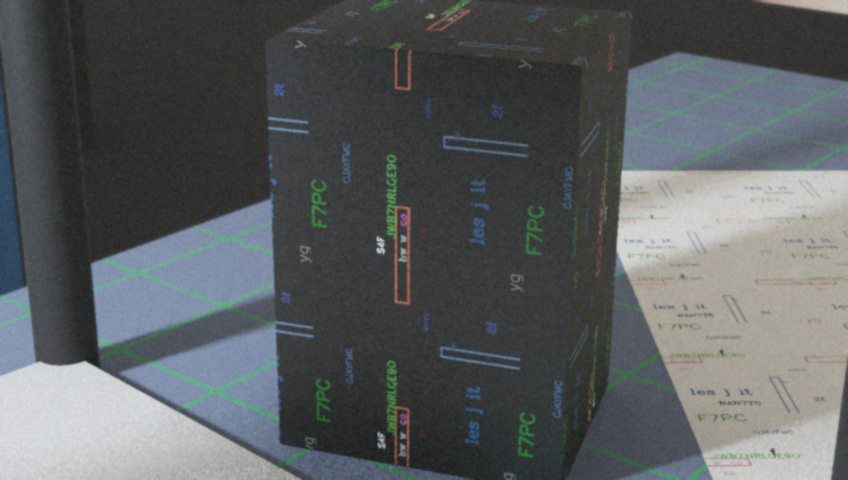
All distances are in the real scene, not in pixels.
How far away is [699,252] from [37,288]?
0.262m

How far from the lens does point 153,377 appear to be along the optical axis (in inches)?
17.21

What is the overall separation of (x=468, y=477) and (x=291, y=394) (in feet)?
0.185

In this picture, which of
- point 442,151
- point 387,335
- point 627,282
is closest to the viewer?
point 442,151

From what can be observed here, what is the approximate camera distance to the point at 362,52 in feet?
1.132

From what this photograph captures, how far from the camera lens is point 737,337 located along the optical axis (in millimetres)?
468

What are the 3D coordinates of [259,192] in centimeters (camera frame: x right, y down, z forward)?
(-36.8, -10.6, 301.1)

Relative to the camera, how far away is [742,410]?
0.419 meters

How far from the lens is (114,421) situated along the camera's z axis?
0.394 m

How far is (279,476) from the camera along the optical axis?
1.204 feet

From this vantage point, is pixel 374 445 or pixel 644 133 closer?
pixel 374 445

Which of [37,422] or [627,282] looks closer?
[37,422]

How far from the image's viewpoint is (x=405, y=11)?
386mm

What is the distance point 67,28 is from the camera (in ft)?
1.302

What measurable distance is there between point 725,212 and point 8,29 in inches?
12.70

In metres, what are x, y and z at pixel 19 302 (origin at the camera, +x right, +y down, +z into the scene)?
(-0.148, 0.023, 0.491)

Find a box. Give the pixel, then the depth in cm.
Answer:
(446, 230), 35.5 cm

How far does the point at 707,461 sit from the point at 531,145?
116 millimetres
